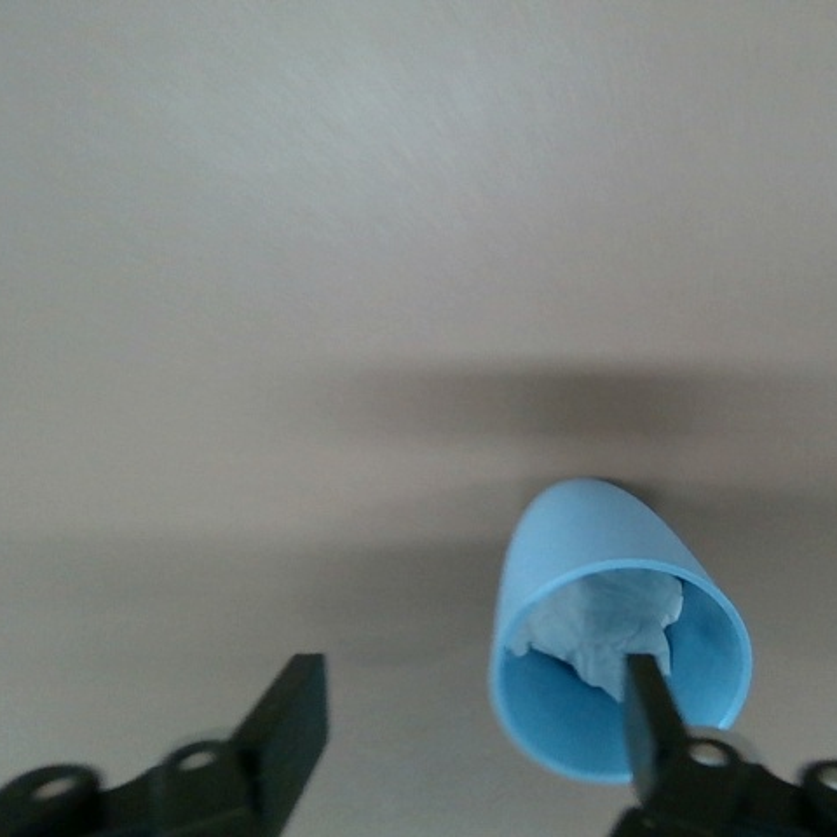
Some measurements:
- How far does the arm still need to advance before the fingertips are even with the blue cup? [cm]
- 7.0 centimeters
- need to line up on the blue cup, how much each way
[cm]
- right 3.3 centimeters / up 2.1 centimeters
